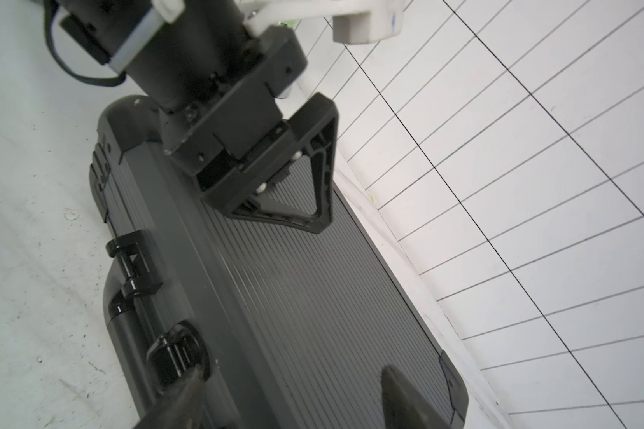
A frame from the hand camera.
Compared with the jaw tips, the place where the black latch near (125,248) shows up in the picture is higher.
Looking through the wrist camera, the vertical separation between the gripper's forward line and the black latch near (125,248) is 0.8 cm up.
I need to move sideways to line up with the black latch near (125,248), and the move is 10.3 cm to the left.
